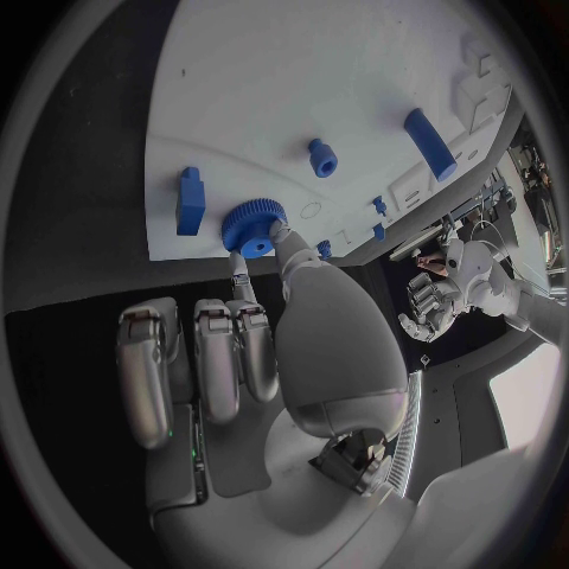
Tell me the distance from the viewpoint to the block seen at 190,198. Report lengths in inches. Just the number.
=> 2.6
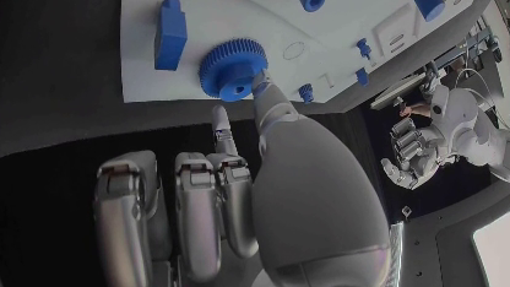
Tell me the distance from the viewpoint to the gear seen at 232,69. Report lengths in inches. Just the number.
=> 4.7
